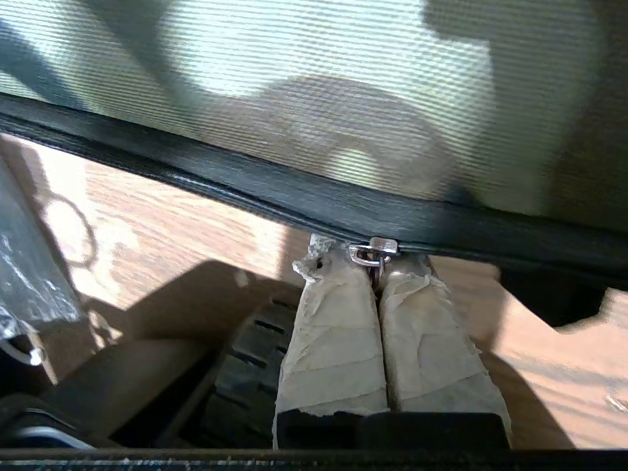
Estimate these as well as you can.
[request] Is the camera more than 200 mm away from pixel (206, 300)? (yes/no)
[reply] Yes.
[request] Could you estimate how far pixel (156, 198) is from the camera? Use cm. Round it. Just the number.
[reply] 38
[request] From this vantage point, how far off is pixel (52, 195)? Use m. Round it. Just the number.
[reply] 0.45
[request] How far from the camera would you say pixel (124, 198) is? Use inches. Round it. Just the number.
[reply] 16
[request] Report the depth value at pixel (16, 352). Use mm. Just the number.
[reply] 663
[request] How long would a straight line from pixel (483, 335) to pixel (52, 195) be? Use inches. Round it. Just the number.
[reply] 17
